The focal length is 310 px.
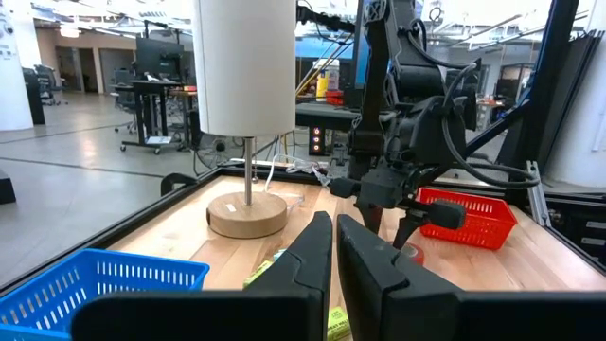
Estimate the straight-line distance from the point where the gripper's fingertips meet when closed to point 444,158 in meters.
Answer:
0.289

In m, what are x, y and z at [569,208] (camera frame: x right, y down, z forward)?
(0.653, 0.086, 0.750)

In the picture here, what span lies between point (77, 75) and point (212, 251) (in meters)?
6.277

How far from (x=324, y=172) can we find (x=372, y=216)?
41.1cm

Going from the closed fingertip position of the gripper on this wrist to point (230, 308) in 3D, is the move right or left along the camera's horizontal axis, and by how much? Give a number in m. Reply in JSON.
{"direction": "left", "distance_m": 0.019}

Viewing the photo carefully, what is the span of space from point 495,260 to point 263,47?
1.643 ft

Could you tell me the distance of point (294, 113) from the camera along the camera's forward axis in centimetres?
52.2

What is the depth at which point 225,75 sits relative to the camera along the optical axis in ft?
1.462

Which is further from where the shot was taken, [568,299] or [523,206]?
[523,206]

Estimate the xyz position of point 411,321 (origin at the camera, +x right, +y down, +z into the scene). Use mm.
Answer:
(17, 24, 49)

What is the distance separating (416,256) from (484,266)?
0.356ft

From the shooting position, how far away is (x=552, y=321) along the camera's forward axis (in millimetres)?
36

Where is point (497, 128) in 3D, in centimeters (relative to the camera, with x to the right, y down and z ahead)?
(45.5, -10.8, 72.1)

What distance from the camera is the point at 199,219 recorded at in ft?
1.939

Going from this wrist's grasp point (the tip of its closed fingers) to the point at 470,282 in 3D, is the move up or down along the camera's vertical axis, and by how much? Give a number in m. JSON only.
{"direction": "down", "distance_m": 0.138}

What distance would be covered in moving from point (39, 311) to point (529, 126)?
0.898 meters

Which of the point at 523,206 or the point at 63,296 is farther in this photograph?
the point at 523,206

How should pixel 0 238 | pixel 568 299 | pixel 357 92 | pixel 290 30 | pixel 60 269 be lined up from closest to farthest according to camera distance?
1. pixel 568 299
2. pixel 60 269
3. pixel 290 30
4. pixel 357 92
5. pixel 0 238

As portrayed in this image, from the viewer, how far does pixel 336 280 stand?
16.97 inches

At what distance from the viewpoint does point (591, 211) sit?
0.745 metres

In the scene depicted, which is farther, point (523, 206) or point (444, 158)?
point (523, 206)

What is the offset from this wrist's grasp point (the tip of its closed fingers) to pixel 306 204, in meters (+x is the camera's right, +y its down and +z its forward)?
(-0.009, 0.049, 0.584)

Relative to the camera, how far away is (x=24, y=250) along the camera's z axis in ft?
5.748

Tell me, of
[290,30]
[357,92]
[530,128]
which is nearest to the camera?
[290,30]

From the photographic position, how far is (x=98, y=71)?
507.9 centimetres

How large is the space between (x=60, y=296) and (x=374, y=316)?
1.285 feet

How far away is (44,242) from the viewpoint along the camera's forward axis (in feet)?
6.046
